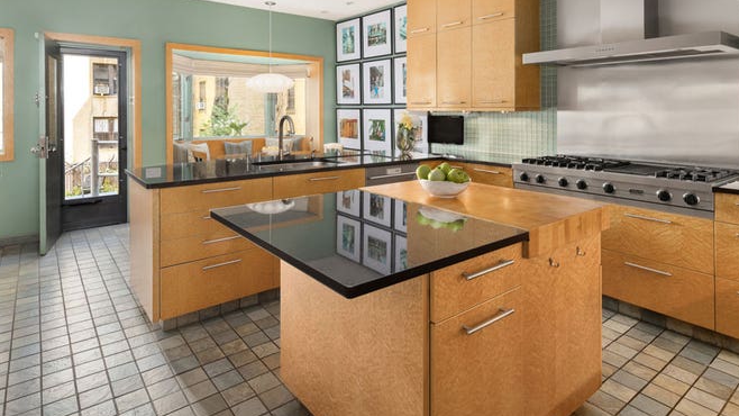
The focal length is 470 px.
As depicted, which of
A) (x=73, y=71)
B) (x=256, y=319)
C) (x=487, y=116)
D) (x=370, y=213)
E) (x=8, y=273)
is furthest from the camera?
(x=73, y=71)

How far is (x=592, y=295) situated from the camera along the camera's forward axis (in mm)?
2027

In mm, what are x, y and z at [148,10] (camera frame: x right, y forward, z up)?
(-2447, 5012, 2184)

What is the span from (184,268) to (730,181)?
326cm

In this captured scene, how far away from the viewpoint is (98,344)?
265 cm

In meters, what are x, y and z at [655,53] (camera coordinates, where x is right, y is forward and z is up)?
(1.81, 3.01, 0.98)

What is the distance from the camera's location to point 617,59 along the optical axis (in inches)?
132

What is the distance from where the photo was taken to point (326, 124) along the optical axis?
21.9 feet

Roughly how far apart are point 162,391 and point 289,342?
2.33 feet

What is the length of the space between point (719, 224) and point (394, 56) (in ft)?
12.7

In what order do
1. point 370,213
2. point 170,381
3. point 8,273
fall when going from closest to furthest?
point 370,213, point 170,381, point 8,273

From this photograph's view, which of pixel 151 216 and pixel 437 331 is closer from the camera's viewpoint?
pixel 437 331

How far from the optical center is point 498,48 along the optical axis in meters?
3.89

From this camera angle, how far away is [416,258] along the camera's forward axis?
131cm

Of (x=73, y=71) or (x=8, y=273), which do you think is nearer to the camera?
(x=8, y=273)

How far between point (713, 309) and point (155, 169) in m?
3.55

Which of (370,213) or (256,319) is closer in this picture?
(370,213)

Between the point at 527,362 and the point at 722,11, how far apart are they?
2.77 m

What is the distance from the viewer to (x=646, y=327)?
3.01 meters

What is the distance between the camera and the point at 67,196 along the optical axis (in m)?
5.86

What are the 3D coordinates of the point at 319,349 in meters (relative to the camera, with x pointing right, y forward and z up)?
(-0.20, 1.84, -0.54)

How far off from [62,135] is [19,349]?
3276 millimetres

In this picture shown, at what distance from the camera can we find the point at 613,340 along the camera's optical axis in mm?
2826
